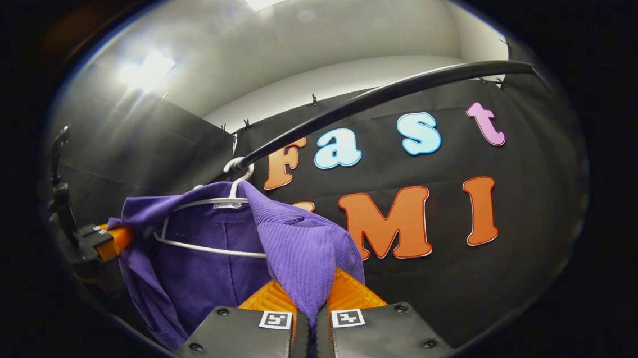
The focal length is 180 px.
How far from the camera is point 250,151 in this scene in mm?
1150

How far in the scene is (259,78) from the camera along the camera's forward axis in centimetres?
174.9

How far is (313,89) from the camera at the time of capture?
1538 mm

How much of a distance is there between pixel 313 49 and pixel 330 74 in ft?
1.260

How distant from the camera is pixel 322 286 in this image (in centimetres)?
9.3

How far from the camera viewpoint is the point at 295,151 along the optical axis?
96.9 centimetres

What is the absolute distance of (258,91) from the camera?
1939 millimetres

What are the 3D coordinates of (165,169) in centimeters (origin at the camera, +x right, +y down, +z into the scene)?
(-88.4, -7.0, 76.4)

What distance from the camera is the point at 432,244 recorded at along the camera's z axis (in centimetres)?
53.5

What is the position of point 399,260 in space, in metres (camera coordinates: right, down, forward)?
(0.313, 0.348, 0.571)

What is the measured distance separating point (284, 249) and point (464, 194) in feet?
2.351

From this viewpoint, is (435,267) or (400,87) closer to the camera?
(400,87)

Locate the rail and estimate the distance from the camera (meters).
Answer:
[374, 99], 0.152 meters

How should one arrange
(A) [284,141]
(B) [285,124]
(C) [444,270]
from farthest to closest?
(B) [285,124] → (C) [444,270] → (A) [284,141]

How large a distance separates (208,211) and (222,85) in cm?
224.6

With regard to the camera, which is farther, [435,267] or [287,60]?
[287,60]

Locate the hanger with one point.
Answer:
(206, 247)

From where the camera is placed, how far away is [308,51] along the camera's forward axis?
56.60 inches

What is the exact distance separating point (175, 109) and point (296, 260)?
1.370 m
